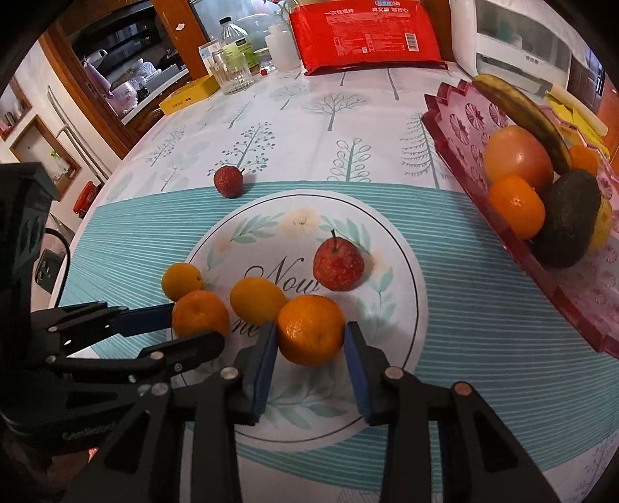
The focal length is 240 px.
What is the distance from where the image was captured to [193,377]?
14.8cm

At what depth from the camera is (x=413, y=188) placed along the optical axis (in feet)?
0.585

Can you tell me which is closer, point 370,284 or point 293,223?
point 370,284

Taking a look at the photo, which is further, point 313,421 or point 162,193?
point 162,193

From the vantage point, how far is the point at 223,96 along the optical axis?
0.407 metres

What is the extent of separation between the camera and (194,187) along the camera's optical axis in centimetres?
24.9

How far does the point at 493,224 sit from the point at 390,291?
82mm

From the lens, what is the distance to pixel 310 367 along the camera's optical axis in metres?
0.136

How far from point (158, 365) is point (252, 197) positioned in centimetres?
17.0

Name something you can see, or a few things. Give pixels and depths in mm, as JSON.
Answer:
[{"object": "round orange tangerine", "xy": [310, 328], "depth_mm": 112}]

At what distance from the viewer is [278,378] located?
137mm

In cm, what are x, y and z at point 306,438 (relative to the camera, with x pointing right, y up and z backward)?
(-0.2, -10.4, -11.6)

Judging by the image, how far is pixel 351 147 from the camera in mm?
217

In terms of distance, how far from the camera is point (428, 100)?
0.128m

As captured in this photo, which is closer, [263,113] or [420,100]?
[420,100]

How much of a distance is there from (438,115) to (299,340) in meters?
0.168

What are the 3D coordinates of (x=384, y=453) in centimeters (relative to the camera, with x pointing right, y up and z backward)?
(4.3, -11.0, -10.1)
